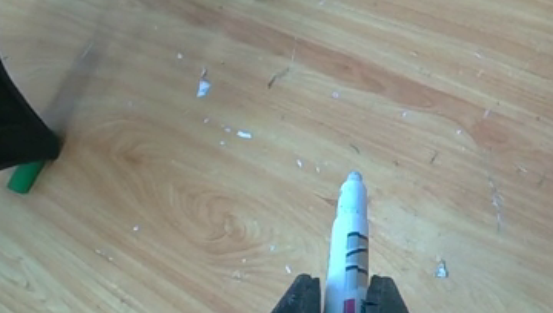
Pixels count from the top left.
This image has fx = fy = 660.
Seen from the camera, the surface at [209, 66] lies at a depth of 38.5 cm.
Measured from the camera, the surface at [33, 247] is 39.8 cm away.
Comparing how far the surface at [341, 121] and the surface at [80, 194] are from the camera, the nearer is the surface at [341, 121].
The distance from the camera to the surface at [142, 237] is 36.8 cm.
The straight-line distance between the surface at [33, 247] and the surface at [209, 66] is 14.5 cm.
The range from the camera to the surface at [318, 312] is 12.6 cm.
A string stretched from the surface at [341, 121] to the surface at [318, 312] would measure 21.8 cm.
